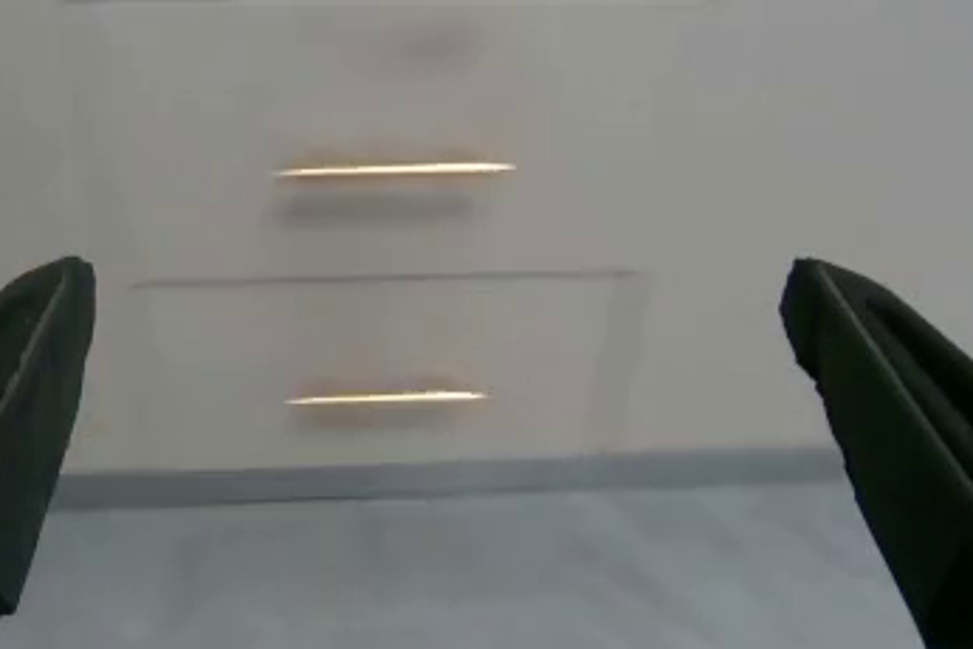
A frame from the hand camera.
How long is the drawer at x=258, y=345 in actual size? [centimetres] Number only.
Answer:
42.7
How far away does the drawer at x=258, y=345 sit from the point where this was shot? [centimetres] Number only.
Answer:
81.3
